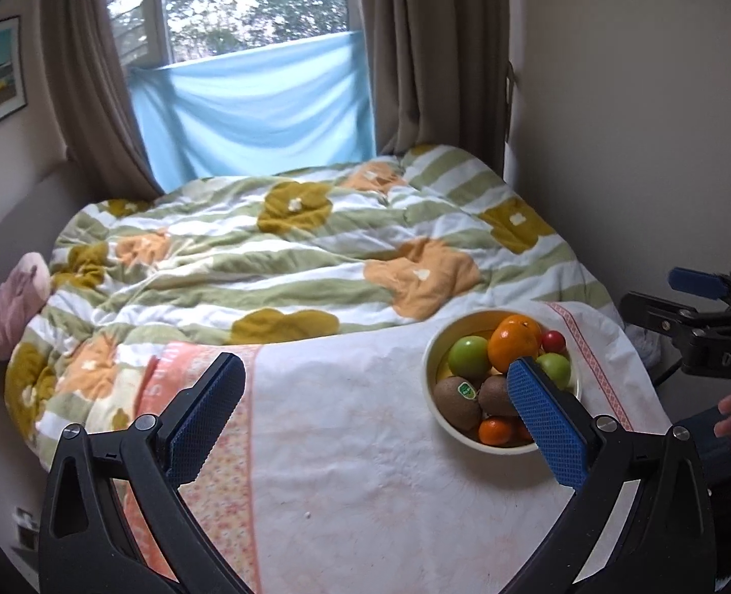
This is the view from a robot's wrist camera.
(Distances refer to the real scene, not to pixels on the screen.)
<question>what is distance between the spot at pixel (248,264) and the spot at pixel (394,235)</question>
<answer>Roughly 15.8 in in a straight line.</answer>
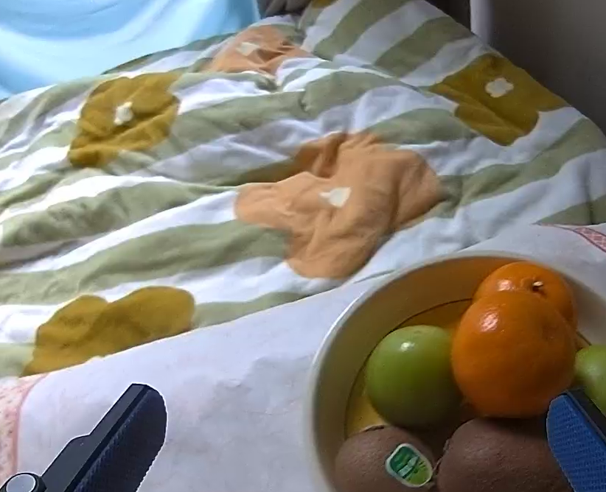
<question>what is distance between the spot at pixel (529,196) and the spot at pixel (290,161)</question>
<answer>Roughly 13.7 in in a straight line.</answer>
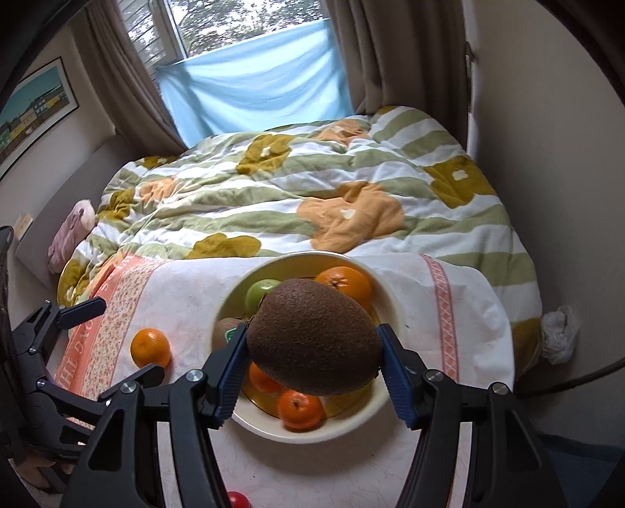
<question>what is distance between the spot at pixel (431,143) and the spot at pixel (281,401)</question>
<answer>Roughly 34.0 in in a straight line.</answer>
